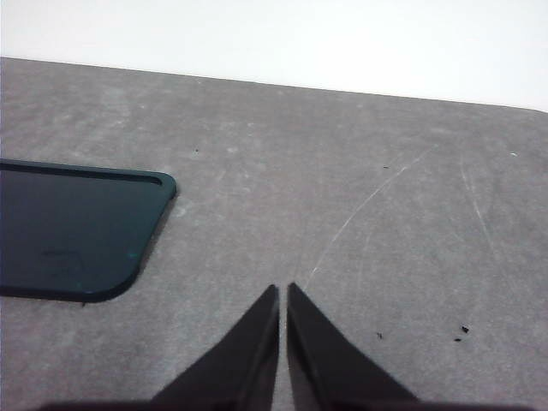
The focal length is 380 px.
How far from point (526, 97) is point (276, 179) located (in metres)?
0.514

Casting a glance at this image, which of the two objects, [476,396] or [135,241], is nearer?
[476,396]

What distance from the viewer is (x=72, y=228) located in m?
0.310

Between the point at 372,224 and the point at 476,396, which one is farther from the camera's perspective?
the point at 372,224

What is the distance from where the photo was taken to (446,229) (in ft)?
1.178

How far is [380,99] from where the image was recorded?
0.659 m

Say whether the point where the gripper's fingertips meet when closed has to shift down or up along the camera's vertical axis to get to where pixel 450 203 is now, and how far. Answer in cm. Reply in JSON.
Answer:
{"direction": "up", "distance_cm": 3.1}

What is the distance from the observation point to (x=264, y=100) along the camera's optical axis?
1.980ft

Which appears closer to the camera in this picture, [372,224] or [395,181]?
[372,224]

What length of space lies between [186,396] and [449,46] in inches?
26.99

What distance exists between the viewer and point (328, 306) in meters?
0.269

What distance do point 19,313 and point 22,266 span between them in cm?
4.0

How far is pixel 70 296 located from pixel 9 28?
0.604m

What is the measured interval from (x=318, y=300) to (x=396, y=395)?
20.9cm

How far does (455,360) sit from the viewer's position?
242mm

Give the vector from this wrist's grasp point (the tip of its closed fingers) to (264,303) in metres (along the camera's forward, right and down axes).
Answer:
(-0.017, -0.006, -0.002)

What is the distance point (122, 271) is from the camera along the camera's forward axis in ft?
0.898

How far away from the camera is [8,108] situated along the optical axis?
1.612 feet

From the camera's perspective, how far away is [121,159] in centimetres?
41.0

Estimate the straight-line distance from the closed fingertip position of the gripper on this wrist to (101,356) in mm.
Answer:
156

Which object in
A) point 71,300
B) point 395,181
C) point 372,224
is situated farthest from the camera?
point 395,181

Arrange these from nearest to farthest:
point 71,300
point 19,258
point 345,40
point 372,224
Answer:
point 71,300 < point 19,258 < point 372,224 < point 345,40

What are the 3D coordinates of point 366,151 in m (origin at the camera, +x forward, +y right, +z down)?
(0.483, 0.108, -0.066)

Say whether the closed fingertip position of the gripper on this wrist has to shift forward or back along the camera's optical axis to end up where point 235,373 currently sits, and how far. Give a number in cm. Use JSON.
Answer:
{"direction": "back", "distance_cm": 4.9}

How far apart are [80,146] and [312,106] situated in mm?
334

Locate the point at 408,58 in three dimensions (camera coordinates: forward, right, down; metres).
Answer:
(0.634, 0.208, -0.238)

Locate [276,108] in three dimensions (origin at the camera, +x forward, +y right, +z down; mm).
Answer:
(583, -6, -145)
